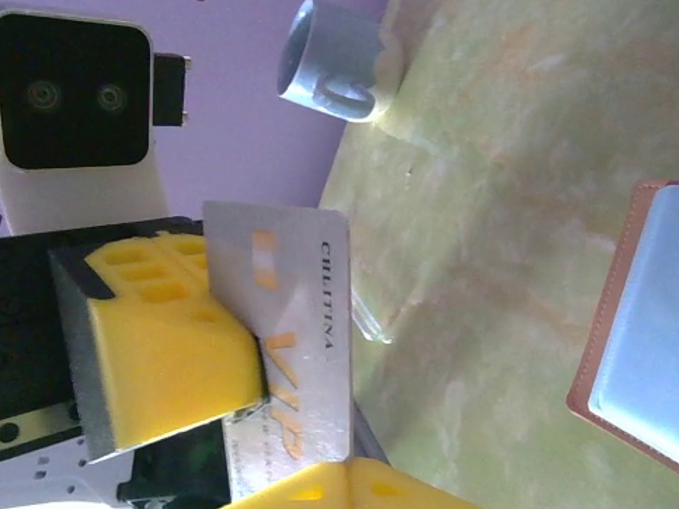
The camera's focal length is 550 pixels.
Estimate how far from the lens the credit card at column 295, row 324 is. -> I'd estimate 99mm.
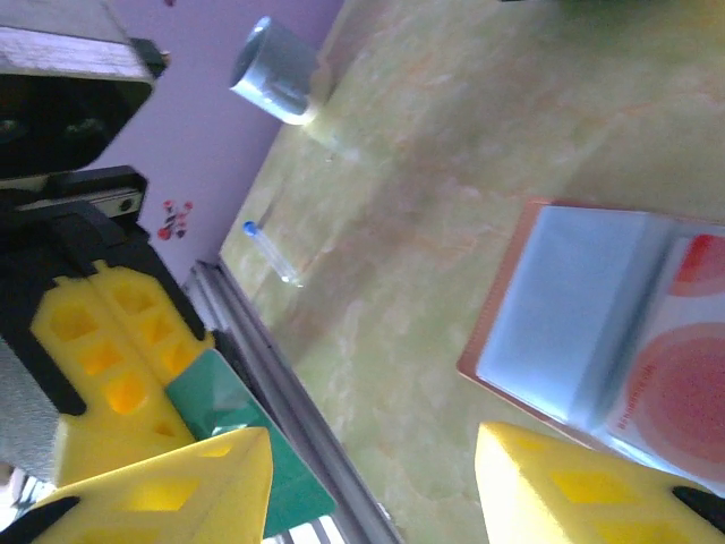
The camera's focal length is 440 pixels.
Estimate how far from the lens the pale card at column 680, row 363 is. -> I'd estimate 162mm.
